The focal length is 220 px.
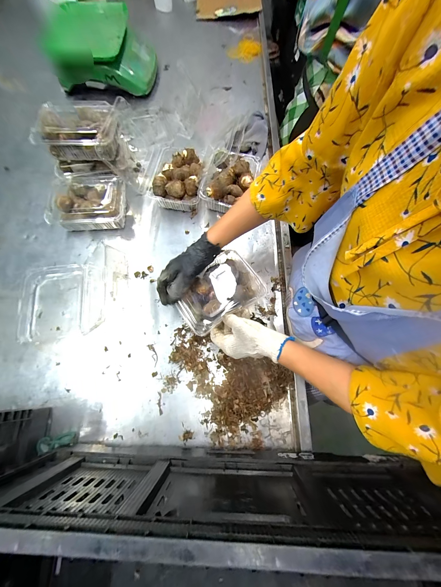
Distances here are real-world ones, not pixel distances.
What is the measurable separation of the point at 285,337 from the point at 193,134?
659 millimetres

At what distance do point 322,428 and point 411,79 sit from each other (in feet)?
3.801

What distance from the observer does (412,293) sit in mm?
176

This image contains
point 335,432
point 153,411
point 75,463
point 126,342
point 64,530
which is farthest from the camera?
point 335,432

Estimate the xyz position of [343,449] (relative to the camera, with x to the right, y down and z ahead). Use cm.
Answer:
(51.8, 66.1, 93.0)

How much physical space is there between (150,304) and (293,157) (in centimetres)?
39.2

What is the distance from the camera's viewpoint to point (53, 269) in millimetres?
511

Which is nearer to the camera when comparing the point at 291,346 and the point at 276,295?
the point at 291,346

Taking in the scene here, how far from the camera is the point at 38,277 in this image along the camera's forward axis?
1.684 feet

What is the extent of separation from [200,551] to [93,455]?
10.46 inches

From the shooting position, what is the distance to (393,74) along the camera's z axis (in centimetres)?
19.1

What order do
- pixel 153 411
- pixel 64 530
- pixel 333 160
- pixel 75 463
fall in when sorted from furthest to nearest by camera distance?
pixel 153 411 > pixel 75 463 > pixel 333 160 > pixel 64 530

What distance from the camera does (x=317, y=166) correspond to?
31.0 centimetres

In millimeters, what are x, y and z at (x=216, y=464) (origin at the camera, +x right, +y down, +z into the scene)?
(-7, 265, 340)

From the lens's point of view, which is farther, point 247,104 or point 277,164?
point 247,104

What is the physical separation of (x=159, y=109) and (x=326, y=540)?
39.99 inches

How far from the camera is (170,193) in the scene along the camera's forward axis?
21.06 inches

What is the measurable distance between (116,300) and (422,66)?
552mm

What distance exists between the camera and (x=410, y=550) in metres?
0.172

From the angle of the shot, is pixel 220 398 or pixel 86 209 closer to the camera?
pixel 220 398

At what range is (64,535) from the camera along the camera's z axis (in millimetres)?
179

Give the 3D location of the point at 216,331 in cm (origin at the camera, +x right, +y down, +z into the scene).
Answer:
(-0.7, 7.3, 41.8)

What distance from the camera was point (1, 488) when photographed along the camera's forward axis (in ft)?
0.852
